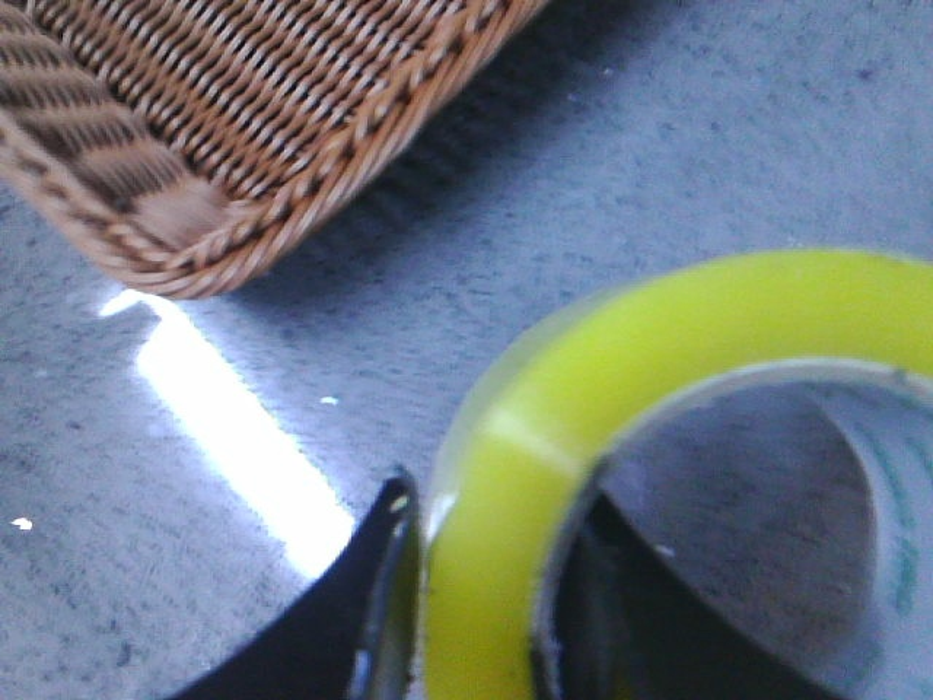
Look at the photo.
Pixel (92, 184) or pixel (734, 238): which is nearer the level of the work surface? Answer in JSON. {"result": "pixel (734, 238)"}
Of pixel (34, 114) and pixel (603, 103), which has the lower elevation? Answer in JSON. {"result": "pixel (603, 103)"}
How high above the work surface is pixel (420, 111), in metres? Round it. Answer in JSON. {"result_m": 0.06}
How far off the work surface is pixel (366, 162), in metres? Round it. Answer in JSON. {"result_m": 0.07}
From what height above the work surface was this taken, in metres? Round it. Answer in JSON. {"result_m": 0.26}
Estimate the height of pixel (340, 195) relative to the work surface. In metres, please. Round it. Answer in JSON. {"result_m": 0.06}
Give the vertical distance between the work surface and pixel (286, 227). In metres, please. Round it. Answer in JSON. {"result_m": 0.07}
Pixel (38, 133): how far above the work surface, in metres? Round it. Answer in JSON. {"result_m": 0.06}
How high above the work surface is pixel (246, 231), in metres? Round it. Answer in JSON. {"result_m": 0.07}
